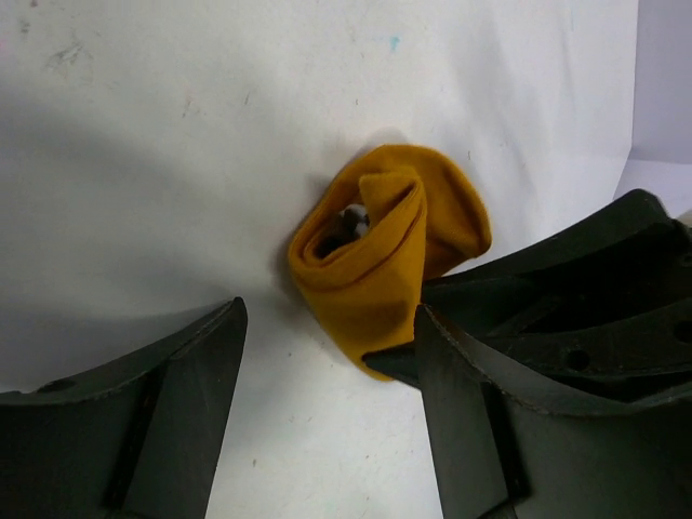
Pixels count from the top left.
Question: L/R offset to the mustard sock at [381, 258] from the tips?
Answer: right by 0.7 inches

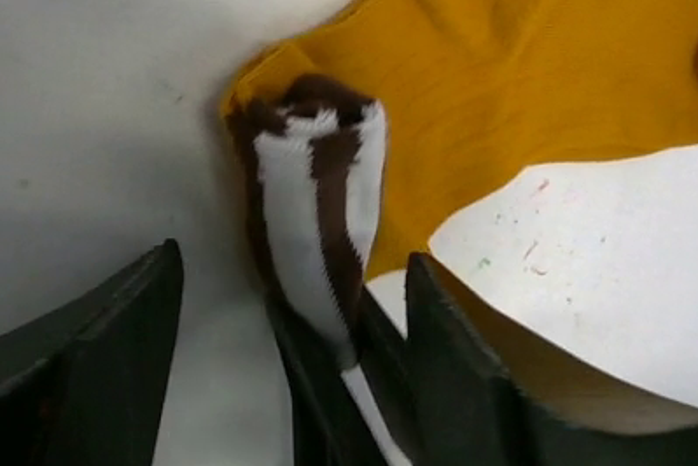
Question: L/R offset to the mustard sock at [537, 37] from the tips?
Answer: right by 2.8 inches

